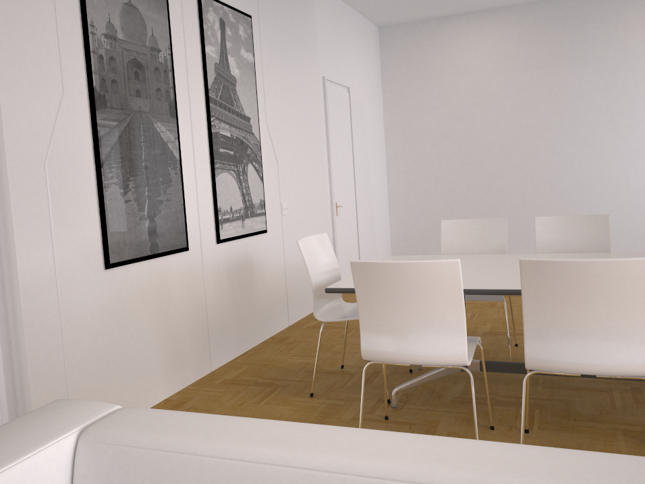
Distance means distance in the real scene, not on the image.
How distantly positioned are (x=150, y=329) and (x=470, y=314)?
296 cm

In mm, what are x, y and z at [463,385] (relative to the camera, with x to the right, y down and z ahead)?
(846, 860, 3635)

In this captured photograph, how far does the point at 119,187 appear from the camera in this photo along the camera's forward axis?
3.34 m

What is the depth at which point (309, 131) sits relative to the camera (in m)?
5.92

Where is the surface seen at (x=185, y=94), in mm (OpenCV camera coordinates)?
(-918, -988, 3965)

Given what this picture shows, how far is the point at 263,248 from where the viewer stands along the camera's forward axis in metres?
4.96

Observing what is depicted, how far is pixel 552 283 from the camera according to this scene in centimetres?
232

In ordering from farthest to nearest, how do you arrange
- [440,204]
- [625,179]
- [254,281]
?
[440,204] > [625,179] > [254,281]

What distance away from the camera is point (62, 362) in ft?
9.71

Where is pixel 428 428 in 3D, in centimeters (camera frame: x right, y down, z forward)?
(53, 94, 305)

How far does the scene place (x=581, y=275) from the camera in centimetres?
226

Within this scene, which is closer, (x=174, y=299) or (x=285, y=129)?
(x=174, y=299)

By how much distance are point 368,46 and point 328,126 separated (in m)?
2.23

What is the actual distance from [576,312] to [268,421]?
165 cm

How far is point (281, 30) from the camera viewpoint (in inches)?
211

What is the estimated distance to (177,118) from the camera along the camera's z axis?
3.87 m

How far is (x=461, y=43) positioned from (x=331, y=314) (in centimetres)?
612

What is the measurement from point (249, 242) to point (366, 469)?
12.9ft

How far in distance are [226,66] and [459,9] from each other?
4928 mm

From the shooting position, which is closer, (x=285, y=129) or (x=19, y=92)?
(x=19, y=92)

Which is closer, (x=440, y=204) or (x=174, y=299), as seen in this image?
(x=174, y=299)

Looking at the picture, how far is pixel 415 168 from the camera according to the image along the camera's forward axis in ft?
29.3

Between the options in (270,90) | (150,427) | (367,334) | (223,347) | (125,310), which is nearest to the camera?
(150,427)
